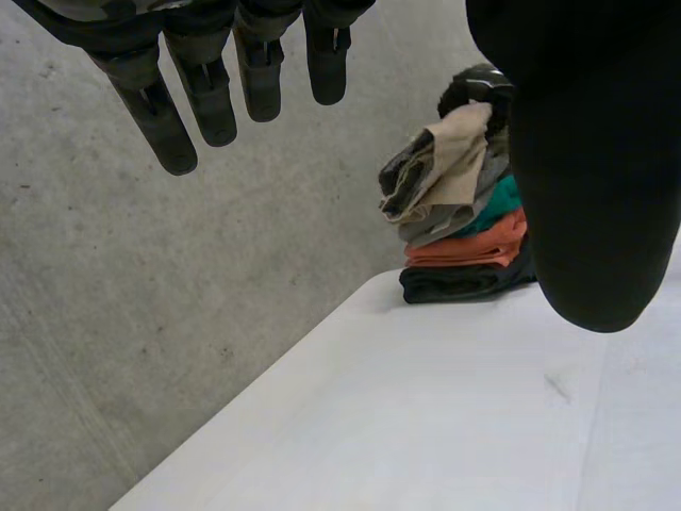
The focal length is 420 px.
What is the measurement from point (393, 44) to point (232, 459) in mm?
1237

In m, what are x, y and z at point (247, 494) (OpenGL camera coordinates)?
(-0.103, -0.257, -0.452)

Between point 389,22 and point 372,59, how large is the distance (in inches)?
8.08

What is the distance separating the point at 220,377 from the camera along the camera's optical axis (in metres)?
0.700

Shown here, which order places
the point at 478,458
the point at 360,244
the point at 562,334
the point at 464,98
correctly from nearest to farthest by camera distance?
the point at 478,458
the point at 562,334
the point at 464,98
the point at 360,244

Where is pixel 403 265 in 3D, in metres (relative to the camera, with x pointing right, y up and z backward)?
(0.169, -0.018, -1.138)

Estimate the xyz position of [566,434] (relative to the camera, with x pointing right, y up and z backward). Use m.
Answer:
(0.186, -0.146, -0.343)

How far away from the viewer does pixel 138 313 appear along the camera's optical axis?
2.043ft

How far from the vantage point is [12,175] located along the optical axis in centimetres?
53.8

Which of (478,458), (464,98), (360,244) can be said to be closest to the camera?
(478,458)

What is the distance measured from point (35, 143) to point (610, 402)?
2.408ft

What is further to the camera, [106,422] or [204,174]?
[204,174]

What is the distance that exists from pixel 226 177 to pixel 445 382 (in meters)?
0.532

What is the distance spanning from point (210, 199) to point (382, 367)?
0.420 metres

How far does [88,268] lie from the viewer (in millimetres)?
584

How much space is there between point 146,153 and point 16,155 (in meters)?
0.173

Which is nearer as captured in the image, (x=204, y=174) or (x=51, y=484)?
(x=51, y=484)

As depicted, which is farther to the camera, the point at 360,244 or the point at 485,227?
the point at 360,244

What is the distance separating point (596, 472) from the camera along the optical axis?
0.988ft

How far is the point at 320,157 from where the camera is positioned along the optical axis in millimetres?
970

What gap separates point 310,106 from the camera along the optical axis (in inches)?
38.24

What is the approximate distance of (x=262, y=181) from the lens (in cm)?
83.3

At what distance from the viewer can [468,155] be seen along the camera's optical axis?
0.553m
